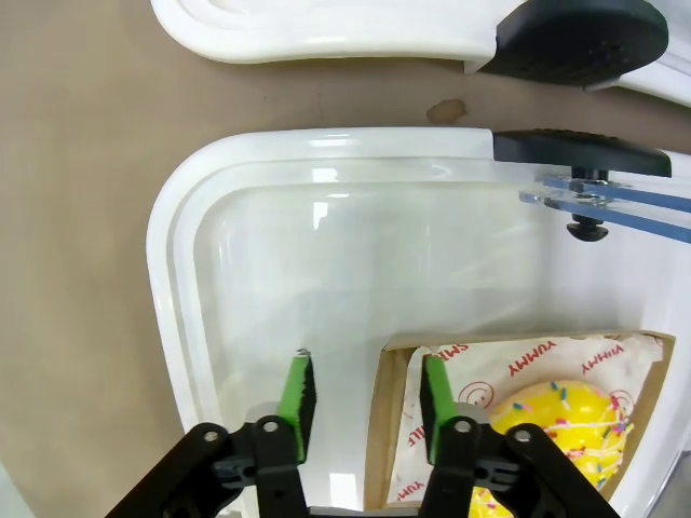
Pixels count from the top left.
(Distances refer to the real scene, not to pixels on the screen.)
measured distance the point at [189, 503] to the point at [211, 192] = 10.0 cm
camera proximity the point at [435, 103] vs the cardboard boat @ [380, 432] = the point at [435, 103]
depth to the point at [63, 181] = 15.5 cm
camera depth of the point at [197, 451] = 8.9 cm
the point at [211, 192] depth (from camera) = 13.2 cm
